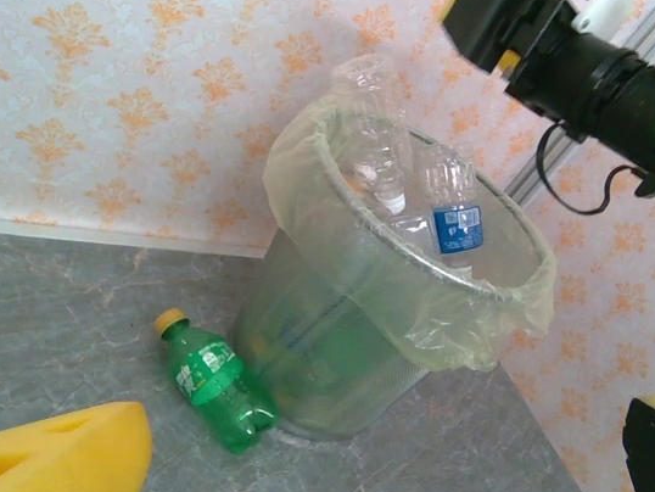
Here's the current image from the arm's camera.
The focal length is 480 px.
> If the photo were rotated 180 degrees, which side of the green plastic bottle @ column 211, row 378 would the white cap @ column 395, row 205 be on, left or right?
left
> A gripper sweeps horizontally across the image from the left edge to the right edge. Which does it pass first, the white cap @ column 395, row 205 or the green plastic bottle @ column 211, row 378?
the green plastic bottle
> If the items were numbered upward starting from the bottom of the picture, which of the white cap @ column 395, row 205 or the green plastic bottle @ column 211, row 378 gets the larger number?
the white cap
